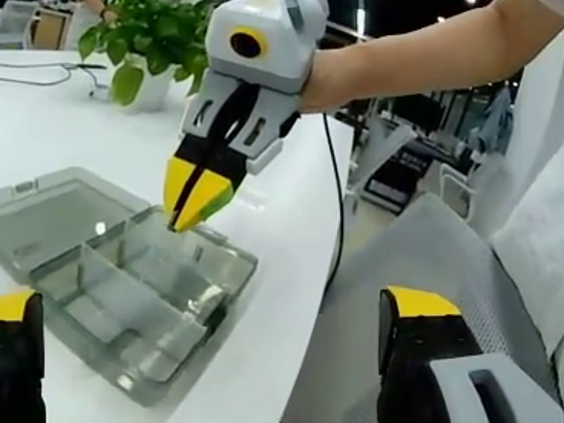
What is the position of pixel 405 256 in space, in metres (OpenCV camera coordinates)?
(0.131, 0.051, 0.321)

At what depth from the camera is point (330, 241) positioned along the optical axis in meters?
0.485

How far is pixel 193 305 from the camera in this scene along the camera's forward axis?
271mm

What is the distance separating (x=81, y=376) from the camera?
0.166 metres

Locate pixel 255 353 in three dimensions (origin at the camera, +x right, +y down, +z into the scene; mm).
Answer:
(-17, 121, 256)

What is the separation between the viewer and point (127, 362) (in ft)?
0.508

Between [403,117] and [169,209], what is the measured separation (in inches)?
132.11

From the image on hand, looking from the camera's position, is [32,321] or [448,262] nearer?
[32,321]

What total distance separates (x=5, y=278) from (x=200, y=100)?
8.62 inches

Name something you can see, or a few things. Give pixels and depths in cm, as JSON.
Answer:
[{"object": "potted plant", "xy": [157, 40], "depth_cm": 56.3}, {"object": "box", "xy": [65, 209], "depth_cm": 25.9}]

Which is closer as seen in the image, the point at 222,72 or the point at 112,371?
the point at 112,371

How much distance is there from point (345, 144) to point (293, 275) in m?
0.929

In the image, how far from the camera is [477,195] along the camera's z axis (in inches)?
84.55

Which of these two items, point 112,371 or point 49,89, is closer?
point 112,371

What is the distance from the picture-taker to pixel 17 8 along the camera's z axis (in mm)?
1490

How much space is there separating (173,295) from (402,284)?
21.4 cm

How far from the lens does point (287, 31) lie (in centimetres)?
18.7

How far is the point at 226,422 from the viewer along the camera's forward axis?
0.623 ft
